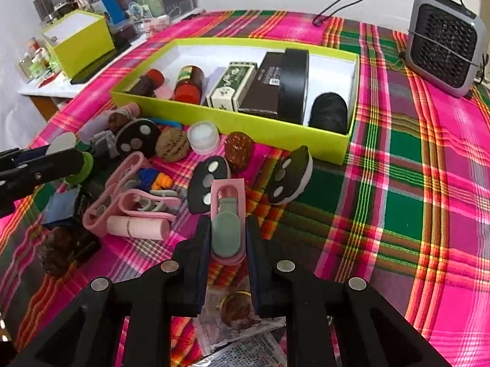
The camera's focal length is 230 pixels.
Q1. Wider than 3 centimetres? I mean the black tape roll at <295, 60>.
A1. No

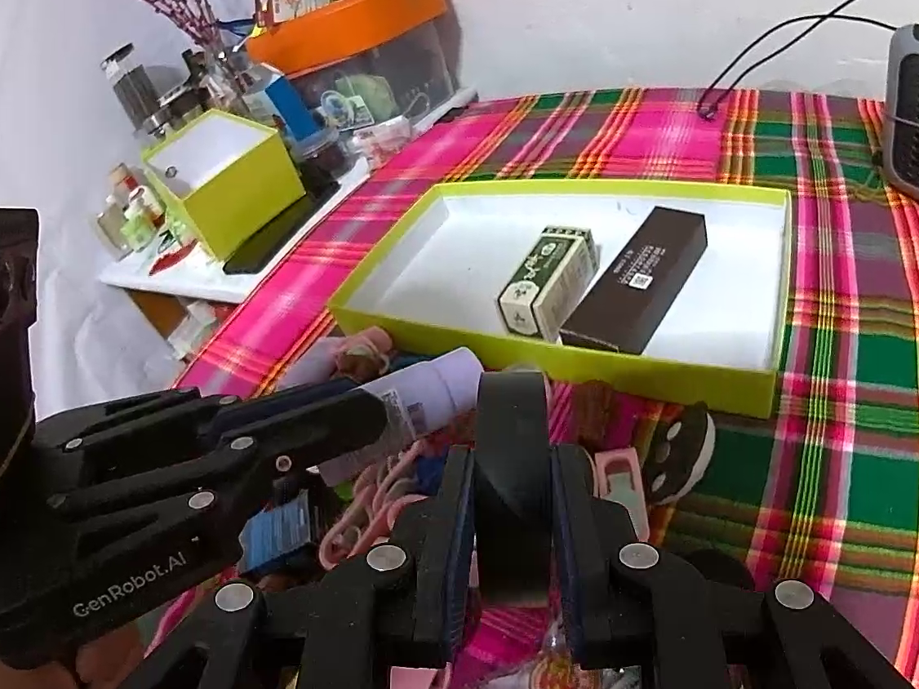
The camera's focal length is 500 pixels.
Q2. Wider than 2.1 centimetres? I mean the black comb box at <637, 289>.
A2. Yes

